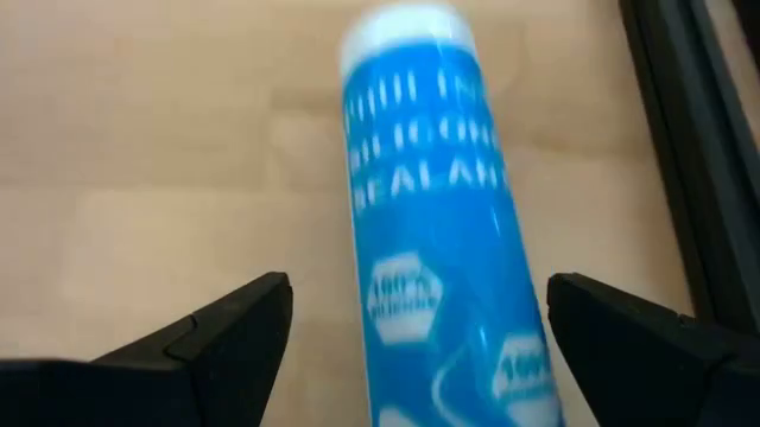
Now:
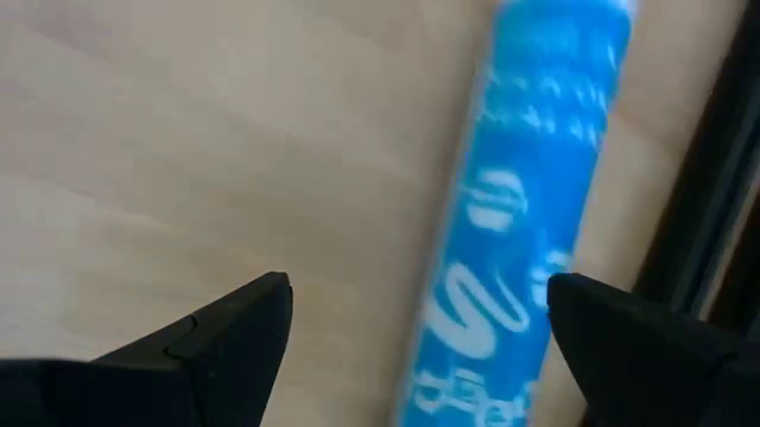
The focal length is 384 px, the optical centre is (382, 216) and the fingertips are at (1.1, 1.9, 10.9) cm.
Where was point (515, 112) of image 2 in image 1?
[383, 184]
